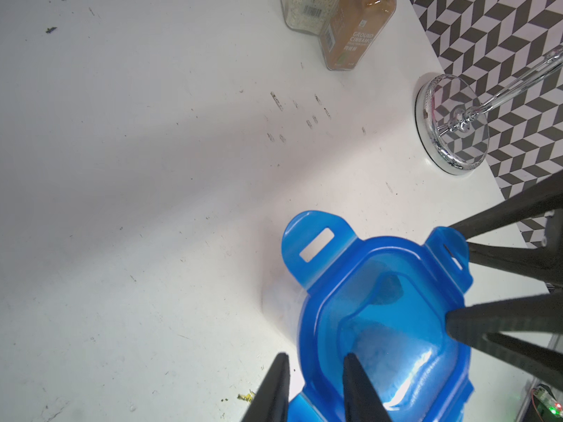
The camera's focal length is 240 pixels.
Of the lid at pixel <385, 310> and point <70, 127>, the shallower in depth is the lid at pixel <385, 310>.
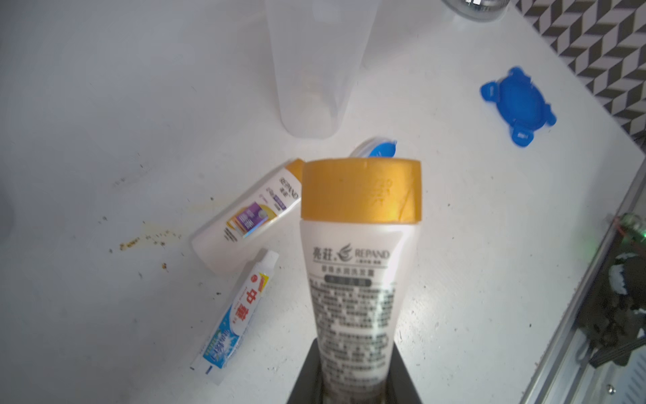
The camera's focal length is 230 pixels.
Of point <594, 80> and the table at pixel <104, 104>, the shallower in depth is the table at pixel <104, 104>.
